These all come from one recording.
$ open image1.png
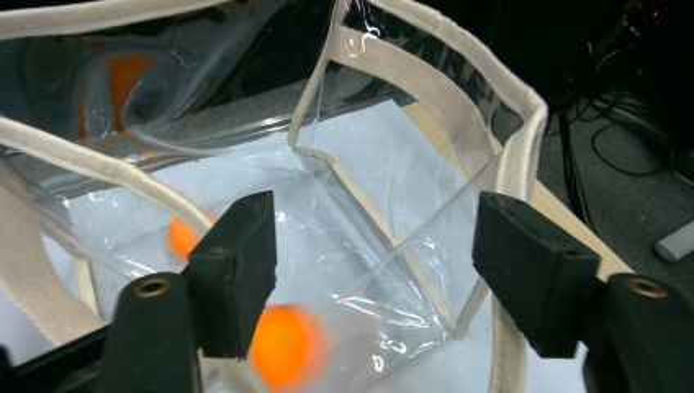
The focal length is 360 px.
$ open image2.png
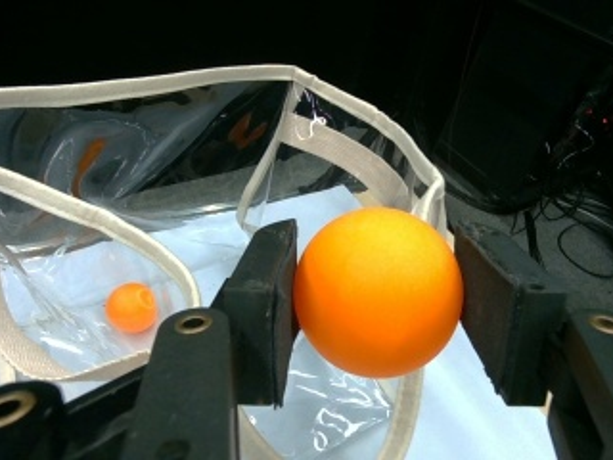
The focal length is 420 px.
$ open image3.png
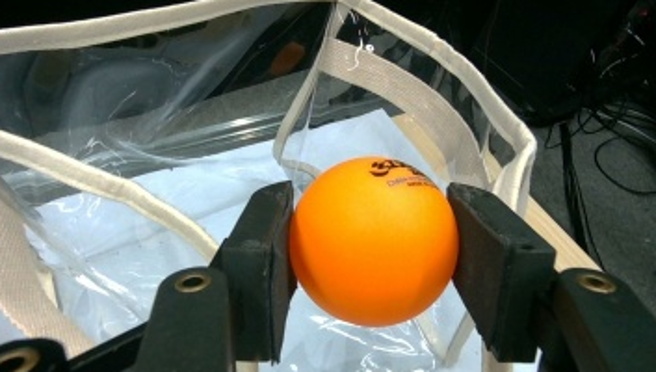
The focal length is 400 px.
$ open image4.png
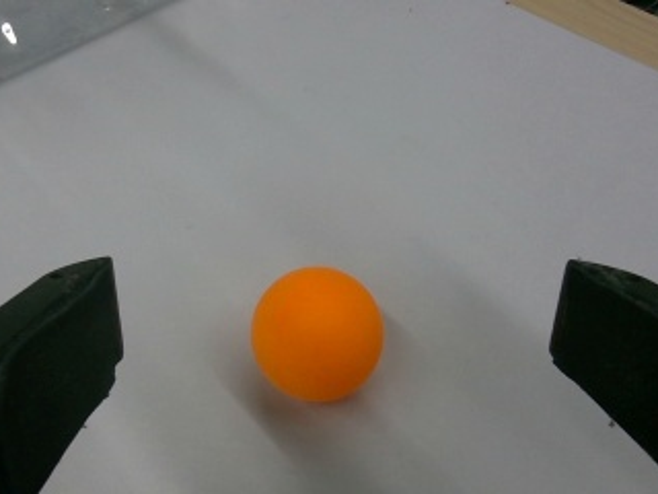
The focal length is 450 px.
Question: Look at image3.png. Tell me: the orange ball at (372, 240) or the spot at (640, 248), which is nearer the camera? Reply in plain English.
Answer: The orange ball at (372, 240) is closer.

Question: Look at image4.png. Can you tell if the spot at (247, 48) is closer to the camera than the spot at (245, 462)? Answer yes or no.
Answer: No.

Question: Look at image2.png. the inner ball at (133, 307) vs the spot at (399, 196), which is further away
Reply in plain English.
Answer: That would be the inner ball at (133, 307).

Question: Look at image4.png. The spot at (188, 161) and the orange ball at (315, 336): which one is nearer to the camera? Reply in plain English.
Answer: Closer: the orange ball at (315, 336)

